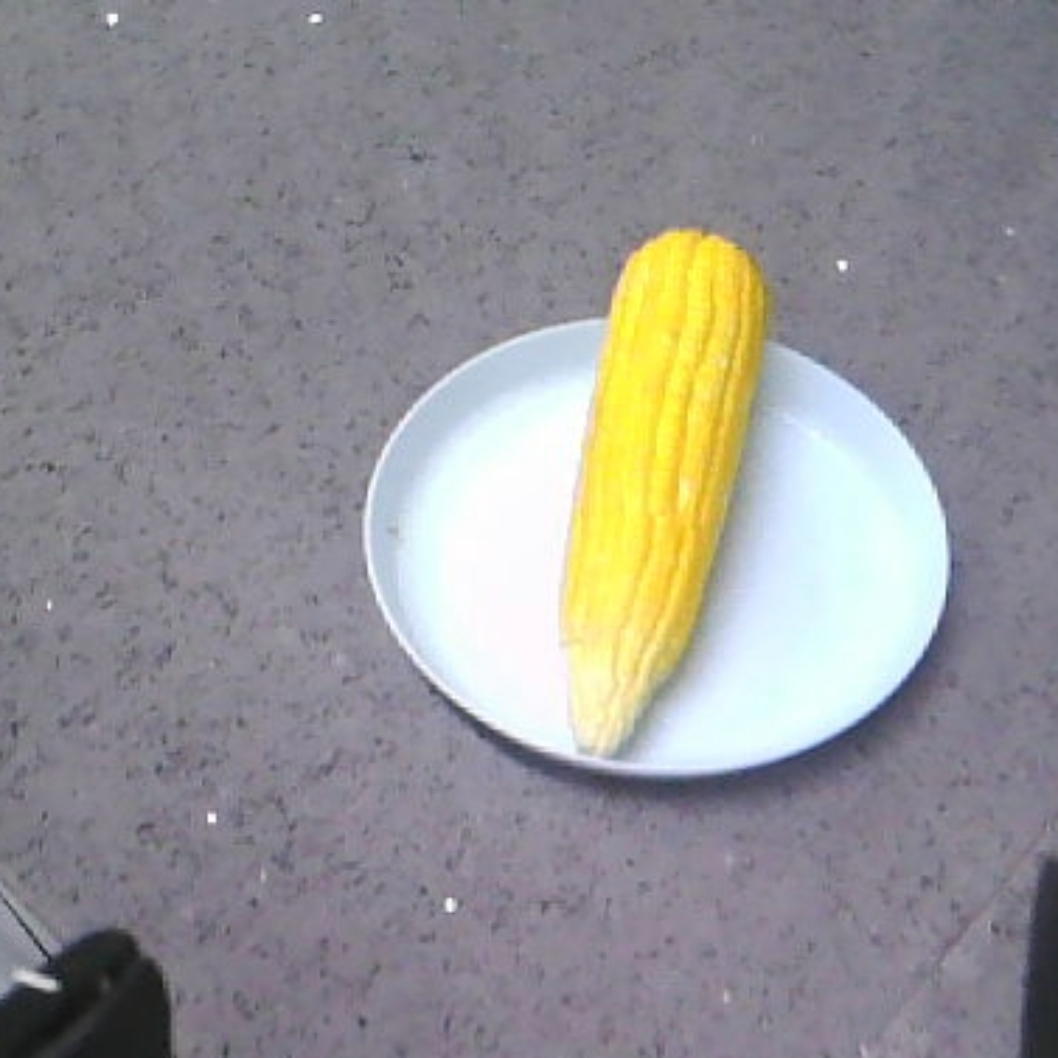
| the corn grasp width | 45 millimeters |
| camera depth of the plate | 441 millimeters |
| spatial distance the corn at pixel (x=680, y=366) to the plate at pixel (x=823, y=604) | 88 millimeters |
